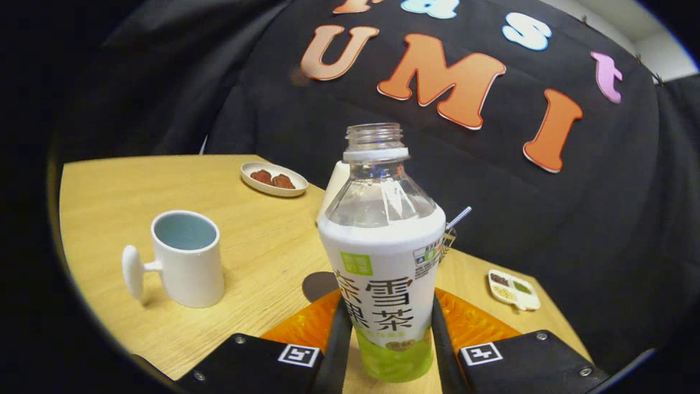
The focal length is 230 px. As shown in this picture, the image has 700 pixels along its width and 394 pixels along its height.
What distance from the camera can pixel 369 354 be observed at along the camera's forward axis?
119 millimetres

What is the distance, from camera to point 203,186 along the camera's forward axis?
41.6 cm

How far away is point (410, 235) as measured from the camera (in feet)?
0.27

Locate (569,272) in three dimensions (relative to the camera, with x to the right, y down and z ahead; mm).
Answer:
(724, 311, 493)

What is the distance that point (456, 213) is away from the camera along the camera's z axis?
2.049 ft

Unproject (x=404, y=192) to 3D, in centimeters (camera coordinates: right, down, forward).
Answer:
(2.1, -0.2, 9.2)

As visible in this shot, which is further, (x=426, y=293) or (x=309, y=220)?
(x=309, y=220)

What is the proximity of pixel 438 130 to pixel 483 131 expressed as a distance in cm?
13.2

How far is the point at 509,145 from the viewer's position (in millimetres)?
534

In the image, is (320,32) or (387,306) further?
(320,32)

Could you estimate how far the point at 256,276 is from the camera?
0.838 feet

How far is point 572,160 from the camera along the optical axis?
45.6cm

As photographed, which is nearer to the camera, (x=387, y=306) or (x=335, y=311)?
(x=387, y=306)

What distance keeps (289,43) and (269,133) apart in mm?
470

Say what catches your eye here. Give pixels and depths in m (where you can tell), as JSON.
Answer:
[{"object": "light wooden worktop", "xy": [112, 205]}, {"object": "white ceramic cup", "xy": [185, 258]}, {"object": "white-and-green label", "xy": [382, 262], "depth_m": 0.084}]

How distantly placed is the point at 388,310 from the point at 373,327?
0.02 metres

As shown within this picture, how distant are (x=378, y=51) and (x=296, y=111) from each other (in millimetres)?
373

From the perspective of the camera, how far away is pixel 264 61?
0.83 m
